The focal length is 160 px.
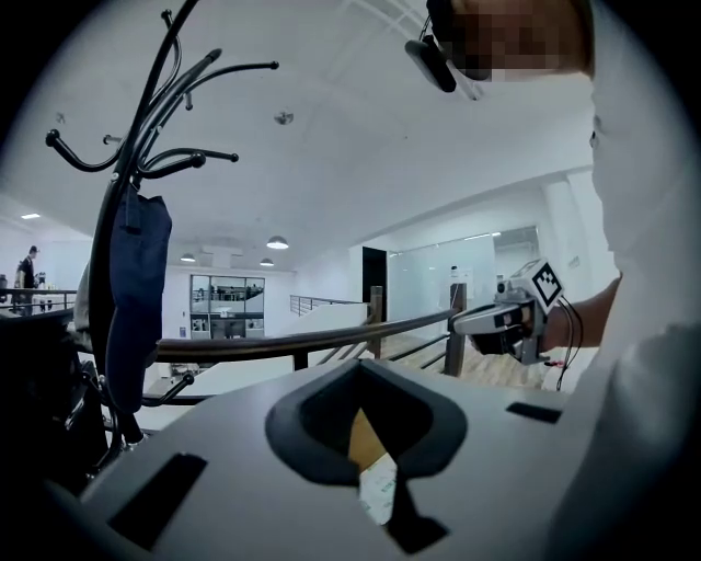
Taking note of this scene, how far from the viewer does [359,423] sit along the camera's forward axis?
0.491 m

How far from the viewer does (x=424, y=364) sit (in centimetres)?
118.3

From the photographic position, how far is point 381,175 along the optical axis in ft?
8.400

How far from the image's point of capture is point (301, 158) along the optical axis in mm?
2524

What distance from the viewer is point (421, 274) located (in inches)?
162.57

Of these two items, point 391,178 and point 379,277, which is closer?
point 391,178

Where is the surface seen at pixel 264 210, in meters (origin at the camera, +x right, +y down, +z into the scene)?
(-2.397, -1.847, 3.903)

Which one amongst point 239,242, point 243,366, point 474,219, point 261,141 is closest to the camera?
point 243,366

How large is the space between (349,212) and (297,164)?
1387 mm

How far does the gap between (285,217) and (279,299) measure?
3.537m

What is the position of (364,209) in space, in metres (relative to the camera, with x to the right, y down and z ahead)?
(0.182, -1.300, 2.910)

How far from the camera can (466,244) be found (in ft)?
10.716

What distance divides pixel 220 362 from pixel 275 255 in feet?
19.973

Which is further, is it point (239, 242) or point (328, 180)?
point (239, 242)

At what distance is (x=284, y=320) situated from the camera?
6.455m

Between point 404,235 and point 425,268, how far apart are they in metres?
1.219

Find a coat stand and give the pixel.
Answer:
(124, 175)

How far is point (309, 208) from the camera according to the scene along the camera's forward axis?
4.097 metres
